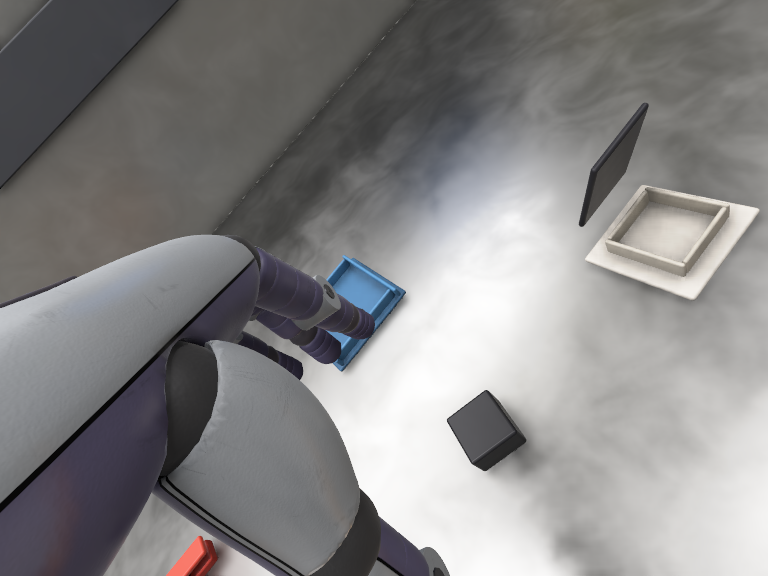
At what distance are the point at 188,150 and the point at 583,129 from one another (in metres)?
0.518

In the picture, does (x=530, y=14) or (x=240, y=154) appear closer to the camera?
(x=530, y=14)

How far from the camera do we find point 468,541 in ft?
0.832

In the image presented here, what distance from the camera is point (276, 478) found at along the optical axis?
0.079 meters

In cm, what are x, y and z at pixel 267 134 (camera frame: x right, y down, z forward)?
(-18.2, -24.0, 66.9)

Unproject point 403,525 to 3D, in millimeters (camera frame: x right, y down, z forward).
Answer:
(13, 155, 279)

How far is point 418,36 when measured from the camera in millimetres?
649

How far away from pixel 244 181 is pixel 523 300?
0.516 meters

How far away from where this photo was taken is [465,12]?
1.991 feet

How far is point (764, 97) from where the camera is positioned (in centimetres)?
29.8

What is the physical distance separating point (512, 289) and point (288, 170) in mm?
443

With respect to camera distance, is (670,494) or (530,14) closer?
(670,494)

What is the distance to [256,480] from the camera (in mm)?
77

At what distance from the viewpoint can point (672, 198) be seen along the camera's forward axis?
282 mm

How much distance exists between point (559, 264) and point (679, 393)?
0.116m

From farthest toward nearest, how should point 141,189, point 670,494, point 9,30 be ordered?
point 141,189, point 9,30, point 670,494

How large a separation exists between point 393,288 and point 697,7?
1.193 ft

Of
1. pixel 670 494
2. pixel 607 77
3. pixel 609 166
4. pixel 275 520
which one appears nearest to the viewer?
pixel 275 520

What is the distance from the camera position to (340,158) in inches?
22.91

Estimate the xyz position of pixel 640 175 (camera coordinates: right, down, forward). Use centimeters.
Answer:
(19.2, -8.4, 31.9)

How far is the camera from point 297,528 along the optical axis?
83 mm

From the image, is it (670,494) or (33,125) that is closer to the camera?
(670,494)

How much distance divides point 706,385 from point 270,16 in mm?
669
